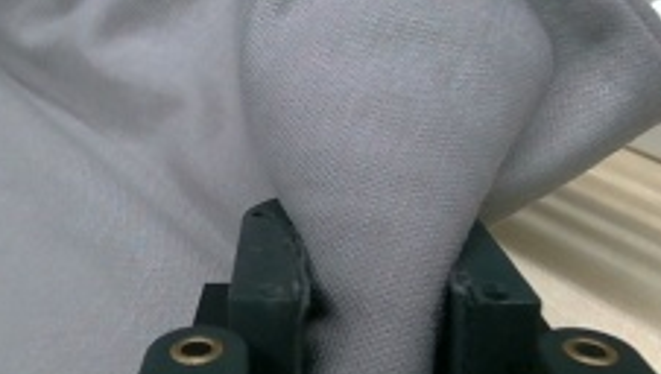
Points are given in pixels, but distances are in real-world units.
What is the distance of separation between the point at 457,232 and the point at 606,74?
0.037 meters

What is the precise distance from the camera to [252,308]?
74 mm

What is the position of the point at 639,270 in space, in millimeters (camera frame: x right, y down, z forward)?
(85, 23, 180)

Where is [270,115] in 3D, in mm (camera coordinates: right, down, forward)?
(-9, -10, 91)

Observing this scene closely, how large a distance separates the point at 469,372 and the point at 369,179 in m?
0.027

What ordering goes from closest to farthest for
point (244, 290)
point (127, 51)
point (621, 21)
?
point (244, 290)
point (621, 21)
point (127, 51)

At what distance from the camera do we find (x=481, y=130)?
89 mm

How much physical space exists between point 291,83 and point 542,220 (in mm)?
125

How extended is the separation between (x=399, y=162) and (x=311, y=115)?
1.4cm

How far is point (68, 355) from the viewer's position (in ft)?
0.407

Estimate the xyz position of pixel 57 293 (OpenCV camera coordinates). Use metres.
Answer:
(-0.060, 0.023, 0.135)

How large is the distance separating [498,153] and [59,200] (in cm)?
10.7

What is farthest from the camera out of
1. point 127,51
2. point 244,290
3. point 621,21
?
point 127,51

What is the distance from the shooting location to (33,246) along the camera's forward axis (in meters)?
0.145

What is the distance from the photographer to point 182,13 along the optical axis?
155 mm

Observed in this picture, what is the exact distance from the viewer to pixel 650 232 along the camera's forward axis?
0.611 ft

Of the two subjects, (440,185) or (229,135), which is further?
(229,135)

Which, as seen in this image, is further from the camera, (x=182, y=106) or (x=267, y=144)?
(x=182, y=106)

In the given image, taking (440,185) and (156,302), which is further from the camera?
(156,302)

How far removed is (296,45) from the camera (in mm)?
91

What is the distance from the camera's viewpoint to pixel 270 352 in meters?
0.075

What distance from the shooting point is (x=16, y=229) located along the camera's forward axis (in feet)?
0.486

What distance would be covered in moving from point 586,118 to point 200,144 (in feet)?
0.248
